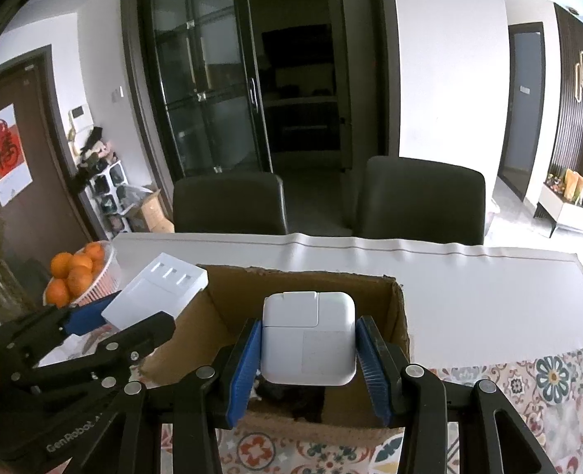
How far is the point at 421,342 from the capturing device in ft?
1.045

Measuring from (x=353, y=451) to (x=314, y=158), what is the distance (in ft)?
9.740

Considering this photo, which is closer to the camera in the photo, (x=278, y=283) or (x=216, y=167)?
(x=278, y=283)

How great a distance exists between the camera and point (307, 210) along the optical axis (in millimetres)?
2010

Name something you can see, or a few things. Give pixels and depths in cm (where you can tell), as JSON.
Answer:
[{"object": "square white power adapter", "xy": [308, 337], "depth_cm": 10.5}, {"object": "patterned cloth", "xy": [551, 387]}, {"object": "box", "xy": [399, 316], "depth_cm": 21.0}]

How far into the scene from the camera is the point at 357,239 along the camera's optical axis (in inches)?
21.17

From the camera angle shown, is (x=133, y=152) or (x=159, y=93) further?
(x=133, y=152)

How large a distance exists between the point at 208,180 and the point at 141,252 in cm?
27.6

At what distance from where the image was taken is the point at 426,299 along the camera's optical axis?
38.1 centimetres

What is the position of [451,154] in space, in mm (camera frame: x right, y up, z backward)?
(815, 448, -1084)

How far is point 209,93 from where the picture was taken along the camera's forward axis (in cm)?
130.4

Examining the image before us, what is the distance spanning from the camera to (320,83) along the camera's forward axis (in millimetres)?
2428

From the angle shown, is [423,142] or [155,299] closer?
[155,299]

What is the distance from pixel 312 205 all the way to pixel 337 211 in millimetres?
227

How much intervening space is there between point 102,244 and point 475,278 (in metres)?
0.898

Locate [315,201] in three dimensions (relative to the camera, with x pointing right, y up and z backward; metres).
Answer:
(0.194, 0.295, -2.105)

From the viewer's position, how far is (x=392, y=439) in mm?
215

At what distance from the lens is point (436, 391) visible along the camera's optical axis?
0.181 feet
